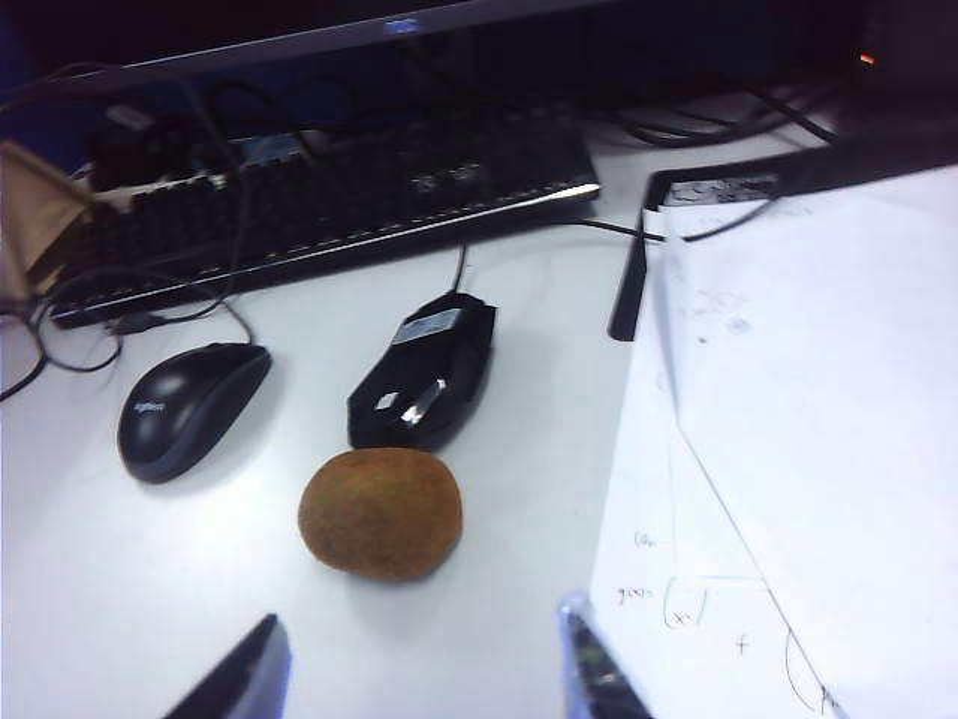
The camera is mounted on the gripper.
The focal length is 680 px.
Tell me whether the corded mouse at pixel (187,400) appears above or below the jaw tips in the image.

Above.

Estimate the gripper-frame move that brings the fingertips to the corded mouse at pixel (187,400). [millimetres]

166 mm to the left, then 141 mm down, then 251 mm forward.

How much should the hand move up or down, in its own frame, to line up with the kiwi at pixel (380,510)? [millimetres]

121 mm down.

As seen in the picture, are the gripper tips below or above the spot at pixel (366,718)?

Above.

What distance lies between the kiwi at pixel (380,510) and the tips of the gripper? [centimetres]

19.3 cm.

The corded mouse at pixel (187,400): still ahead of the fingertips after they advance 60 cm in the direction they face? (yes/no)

No.

